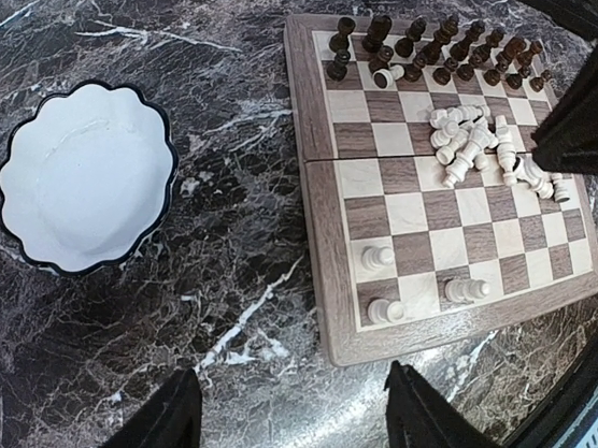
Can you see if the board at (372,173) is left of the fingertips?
no

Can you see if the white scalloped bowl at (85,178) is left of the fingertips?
yes

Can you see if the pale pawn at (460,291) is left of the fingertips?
no

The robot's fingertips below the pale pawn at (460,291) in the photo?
yes

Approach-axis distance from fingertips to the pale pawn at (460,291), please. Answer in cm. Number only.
12.0

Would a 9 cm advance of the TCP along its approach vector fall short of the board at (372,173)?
yes

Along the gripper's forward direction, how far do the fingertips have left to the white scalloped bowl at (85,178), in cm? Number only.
17.4

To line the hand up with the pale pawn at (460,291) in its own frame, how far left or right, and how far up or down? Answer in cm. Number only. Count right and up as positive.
[11.8, -6.9]

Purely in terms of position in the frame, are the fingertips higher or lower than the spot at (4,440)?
higher

